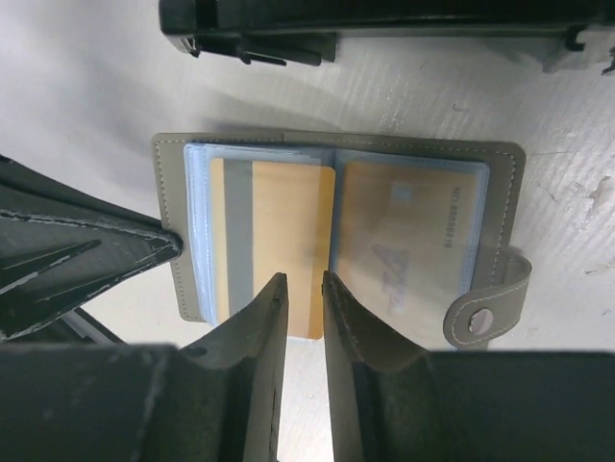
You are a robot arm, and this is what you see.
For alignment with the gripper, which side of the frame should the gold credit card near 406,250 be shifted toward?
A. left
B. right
A. left
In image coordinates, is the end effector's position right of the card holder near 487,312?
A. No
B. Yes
A. No
